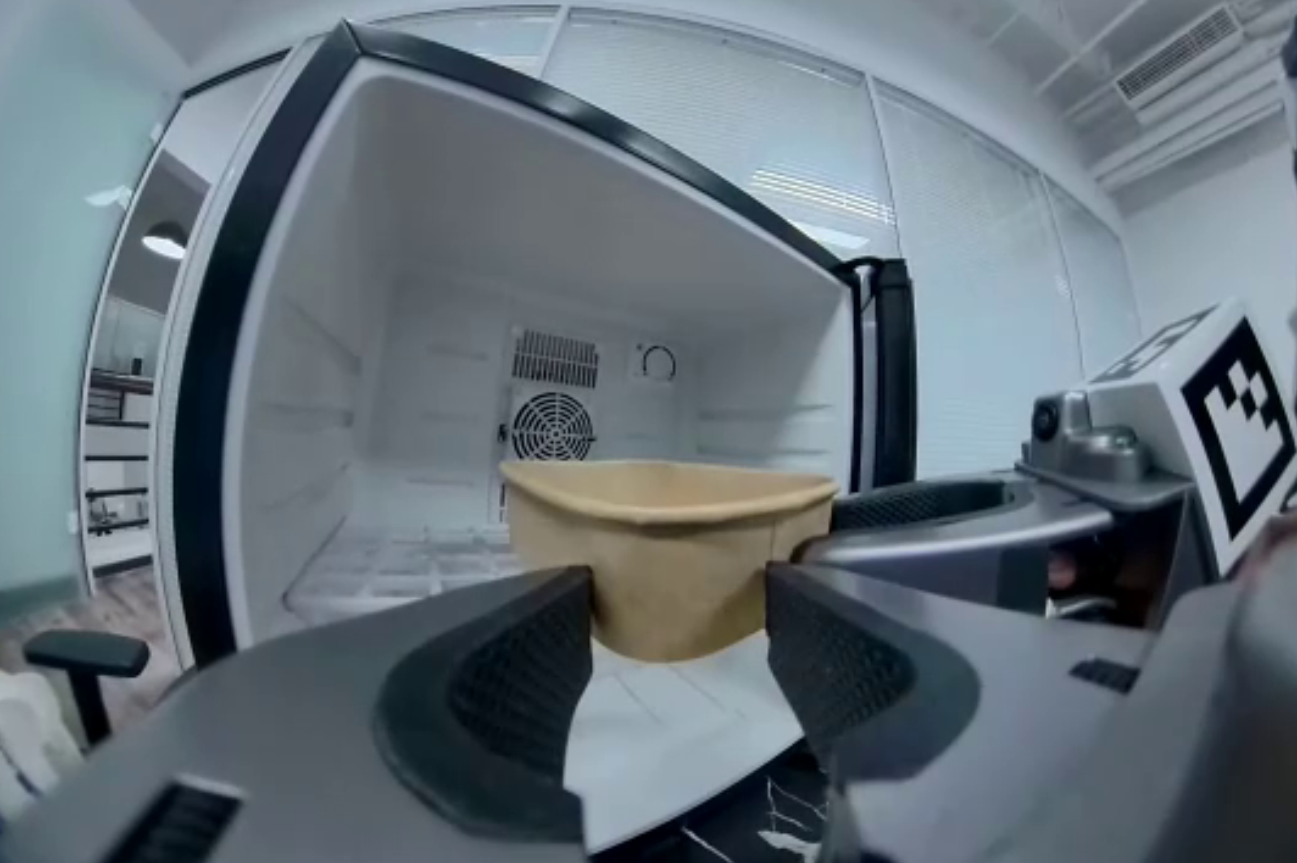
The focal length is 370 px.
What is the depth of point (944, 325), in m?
0.958
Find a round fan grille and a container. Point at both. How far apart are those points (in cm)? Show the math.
Round fan grille: pixel (554, 427), depth ≈ 34.7 cm
Container: pixel (678, 544), depth ≈ 8.9 cm
Offset across the image ≈ 11.7 cm
Depth offset = 34.7 − 8.9 = 25.8 cm
Distance = √(offset across the image² + depth offset²) = √(11.7² + 25.8²) = 28.3 cm
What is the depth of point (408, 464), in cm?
27.7
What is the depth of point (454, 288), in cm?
30.5
